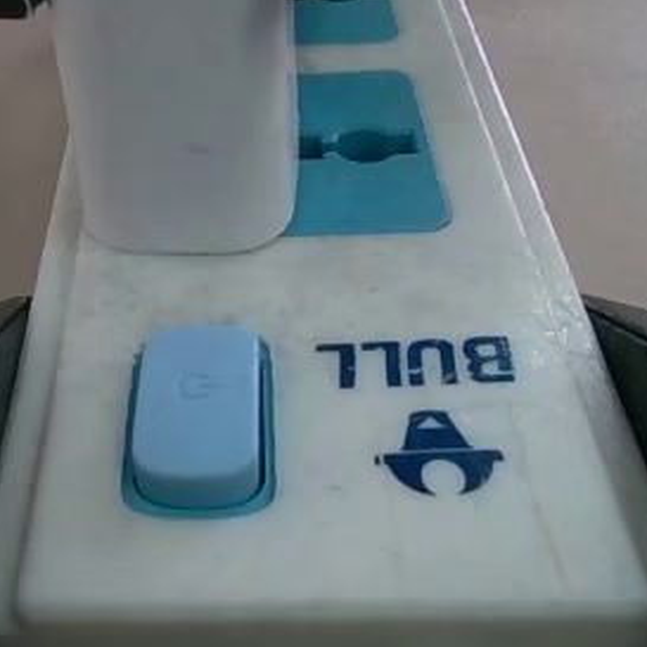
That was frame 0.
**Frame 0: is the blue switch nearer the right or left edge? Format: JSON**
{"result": "left"}

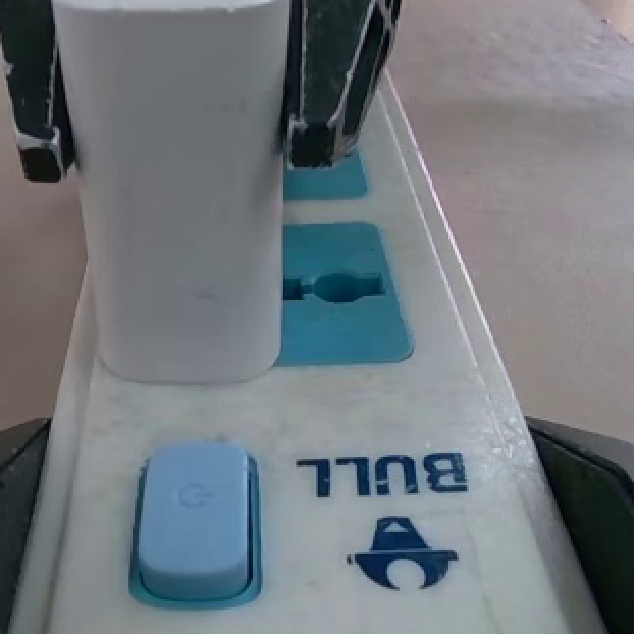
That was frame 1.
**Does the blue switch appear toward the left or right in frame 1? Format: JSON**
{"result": "left"}

